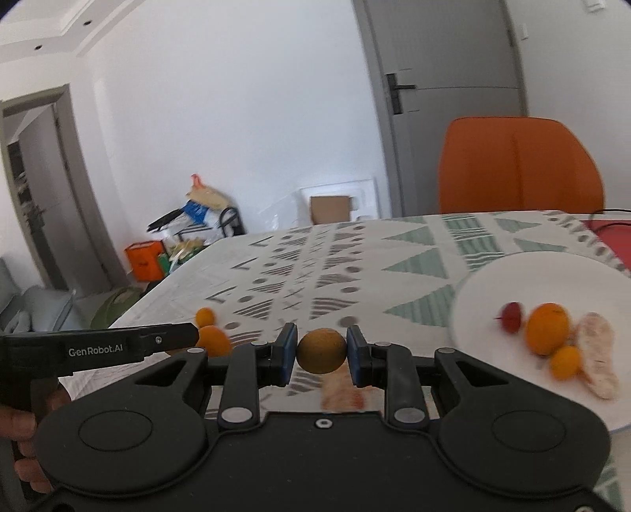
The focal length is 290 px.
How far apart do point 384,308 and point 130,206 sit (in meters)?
2.640

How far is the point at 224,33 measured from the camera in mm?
1372

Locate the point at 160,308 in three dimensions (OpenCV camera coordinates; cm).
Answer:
(-23.8, 7.0, 37.6)

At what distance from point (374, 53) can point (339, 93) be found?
31.6 cm

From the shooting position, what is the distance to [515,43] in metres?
1.023

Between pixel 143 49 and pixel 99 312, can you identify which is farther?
pixel 99 312

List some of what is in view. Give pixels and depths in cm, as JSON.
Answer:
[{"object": "peeled segment", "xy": [340, 393], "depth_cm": 19.3}, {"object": "tablecloth", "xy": [299, 268], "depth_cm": 40.1}, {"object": "dark red fruit", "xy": [511, 316], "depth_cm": 20.3}, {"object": "white plate", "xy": [512, 271], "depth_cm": 24.2}]

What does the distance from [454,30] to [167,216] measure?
7.315 ft

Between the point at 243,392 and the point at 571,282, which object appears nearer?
the point at 243,392

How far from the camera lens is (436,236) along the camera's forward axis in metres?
0.399

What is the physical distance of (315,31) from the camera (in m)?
1.297

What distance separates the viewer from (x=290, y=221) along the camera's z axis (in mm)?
1675

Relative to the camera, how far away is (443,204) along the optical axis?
622mm

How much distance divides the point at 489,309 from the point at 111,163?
9.313 ft

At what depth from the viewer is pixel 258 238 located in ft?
1.796

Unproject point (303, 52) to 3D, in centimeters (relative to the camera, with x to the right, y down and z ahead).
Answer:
(-12.4, -118.7, 137.8)

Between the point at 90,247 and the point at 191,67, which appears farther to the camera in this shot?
the point at 90,247

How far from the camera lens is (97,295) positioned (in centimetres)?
232.6
